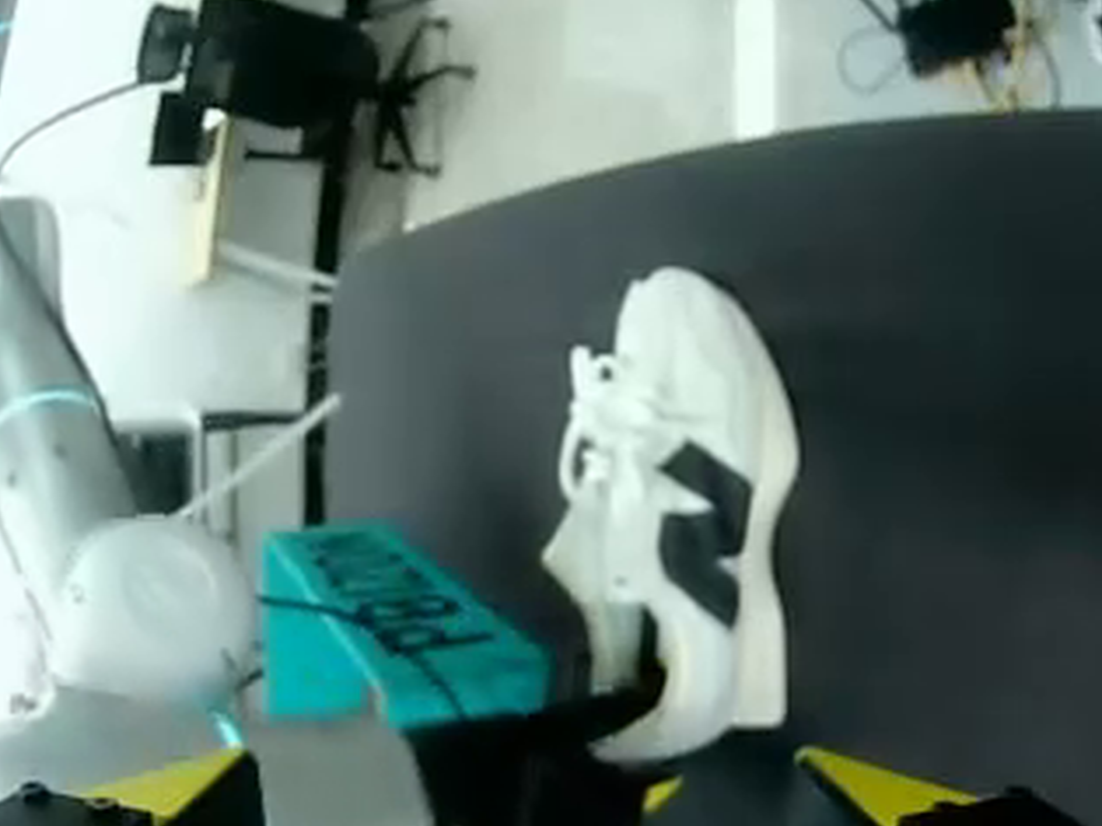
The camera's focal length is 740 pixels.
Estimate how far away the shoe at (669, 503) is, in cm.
42.8
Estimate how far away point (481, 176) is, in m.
2.16
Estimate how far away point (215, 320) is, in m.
2.96
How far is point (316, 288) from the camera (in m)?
3.20
